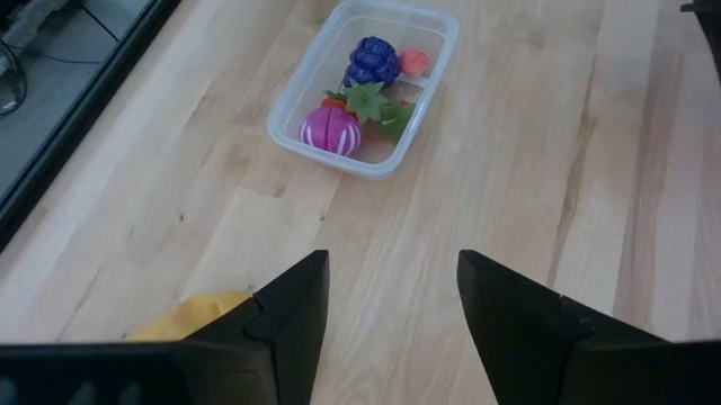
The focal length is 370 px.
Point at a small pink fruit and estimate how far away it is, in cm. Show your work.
Position in the image: (329, 133)
Edge pixels: (304, 121), (360, 138)
Size in pixels = sqrt((360 - 304)^2 + (138 - 121)^2) = 59 px
Physical size: about 4.9 cm
Depth = focal length * physical size / size in pixels = 370 * 4.9 / 59 = 30.7 cm
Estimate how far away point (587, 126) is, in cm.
32.1
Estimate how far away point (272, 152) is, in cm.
36.0
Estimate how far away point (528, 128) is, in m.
0.329
